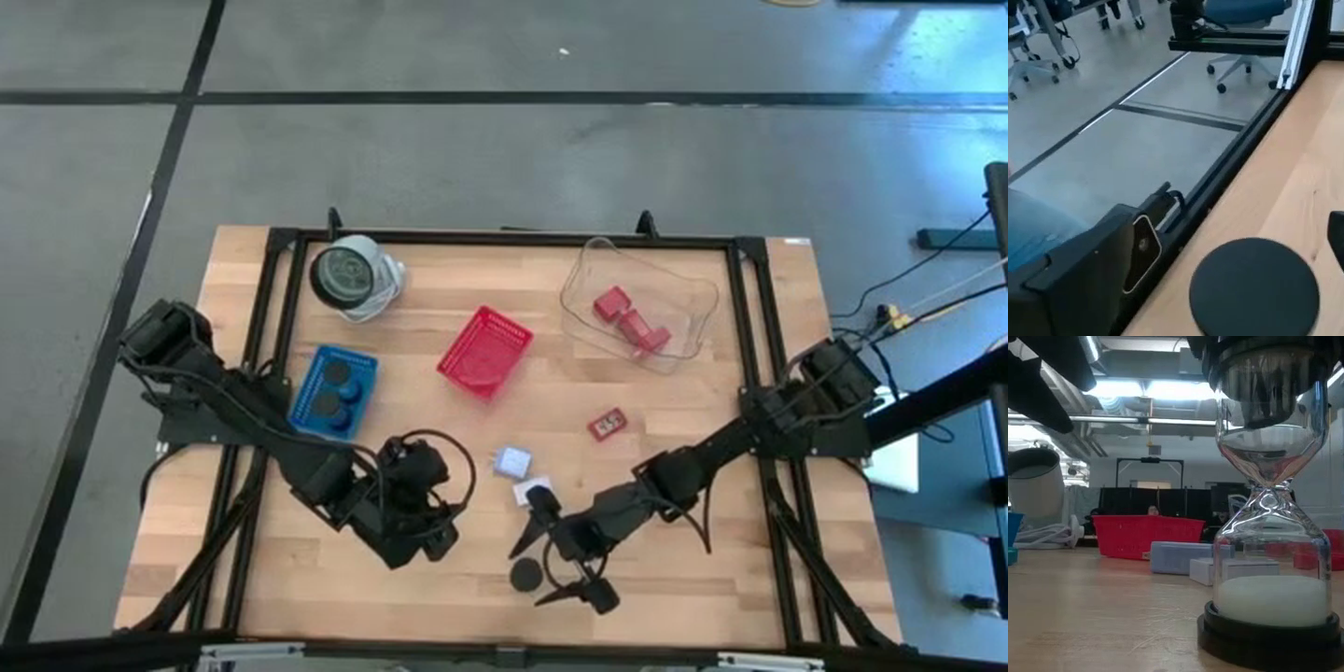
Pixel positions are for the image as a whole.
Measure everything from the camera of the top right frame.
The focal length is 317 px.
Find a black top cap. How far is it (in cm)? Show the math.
Position in the image: (1254, 290)
Edge pixels: (1189, 293), (1319, 293)
Size in pixels = 1319 - 1189 = 130 px
Actual size: about 4.5 cm
Depth = focal length * actual size / size in pixels = 317 * 4.5 / 130 = 11.0 cm
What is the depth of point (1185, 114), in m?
1.974
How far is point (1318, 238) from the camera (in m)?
0.242
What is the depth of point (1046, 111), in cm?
232.0
